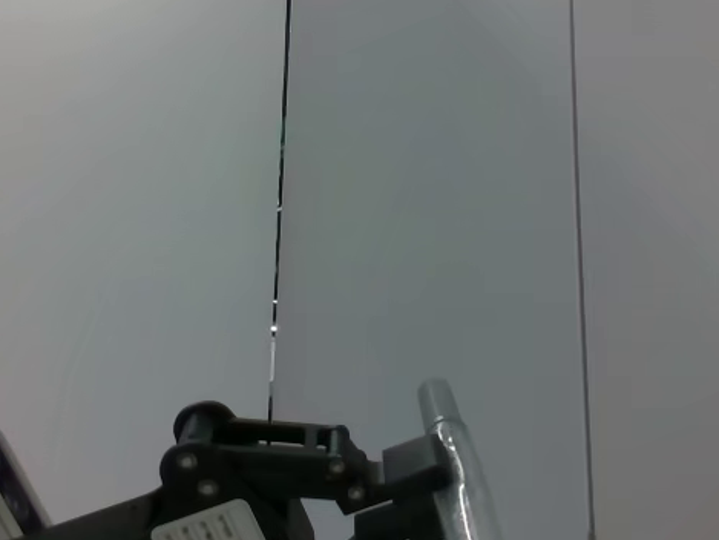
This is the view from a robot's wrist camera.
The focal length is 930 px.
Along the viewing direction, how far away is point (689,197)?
around 616 millimeters
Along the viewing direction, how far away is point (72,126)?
around 892 millimeters
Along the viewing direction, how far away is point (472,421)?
around 735 millimeters
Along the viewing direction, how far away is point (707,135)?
around 613 millimeters
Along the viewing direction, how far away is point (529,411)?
around 691 millimeters
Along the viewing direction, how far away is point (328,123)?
around 968 millimeters
